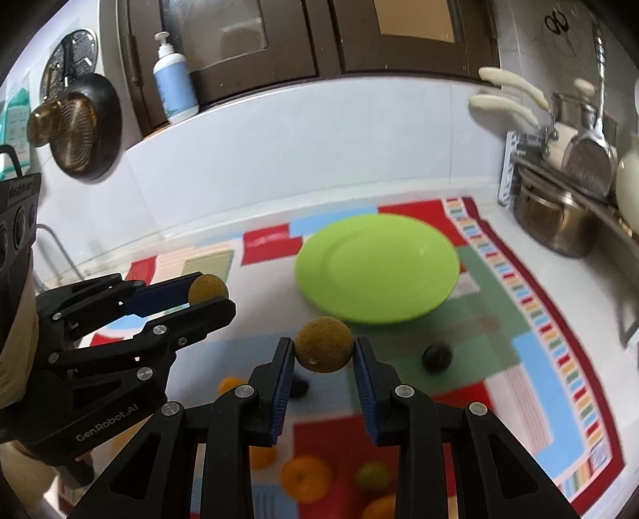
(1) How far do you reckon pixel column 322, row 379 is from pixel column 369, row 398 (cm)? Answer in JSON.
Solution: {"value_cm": 16.5}
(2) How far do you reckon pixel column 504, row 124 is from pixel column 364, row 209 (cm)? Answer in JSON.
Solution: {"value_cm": 34.8}
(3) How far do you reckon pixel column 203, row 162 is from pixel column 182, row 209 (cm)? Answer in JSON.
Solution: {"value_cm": 10.4}
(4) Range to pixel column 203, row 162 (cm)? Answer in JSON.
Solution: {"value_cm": 37.1}
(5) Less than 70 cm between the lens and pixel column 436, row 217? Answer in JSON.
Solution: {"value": true}
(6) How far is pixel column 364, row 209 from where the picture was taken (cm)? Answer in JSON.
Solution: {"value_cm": 42.7}
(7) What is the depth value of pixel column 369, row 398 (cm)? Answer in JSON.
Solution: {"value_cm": 7.4}
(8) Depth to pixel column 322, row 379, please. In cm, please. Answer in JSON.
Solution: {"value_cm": 22.3}
